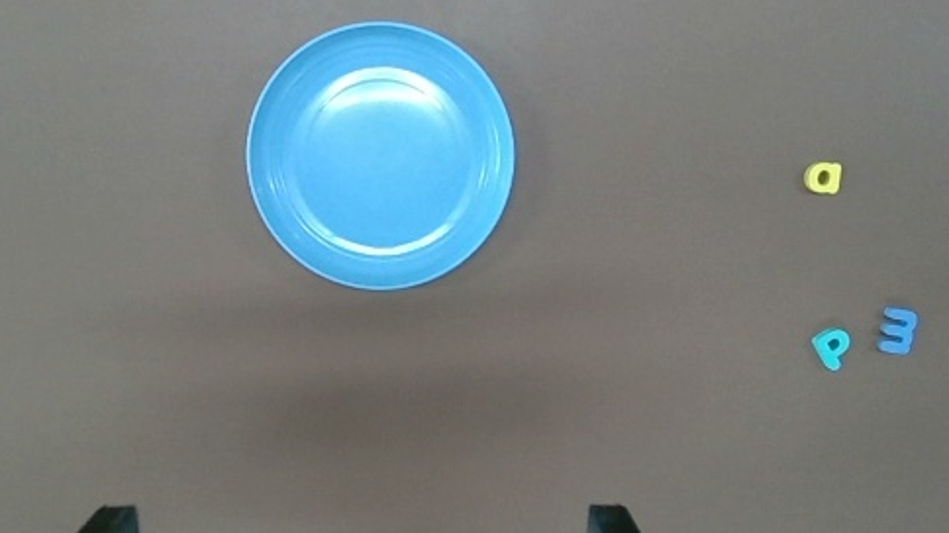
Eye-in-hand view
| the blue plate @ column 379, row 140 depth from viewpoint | 0.575 m. |
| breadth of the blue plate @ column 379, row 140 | 0.195 m. |
